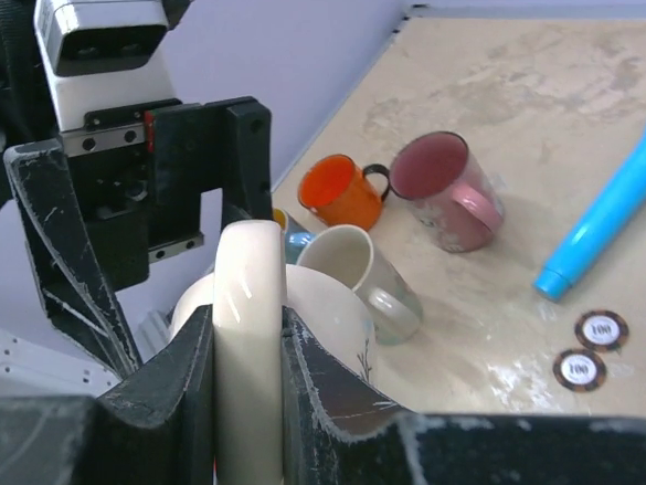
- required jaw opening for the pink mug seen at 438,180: 8 cm.
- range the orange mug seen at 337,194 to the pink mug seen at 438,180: 18 cm.
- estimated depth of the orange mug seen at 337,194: 64 cm.
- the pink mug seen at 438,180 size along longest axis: 14 cm.
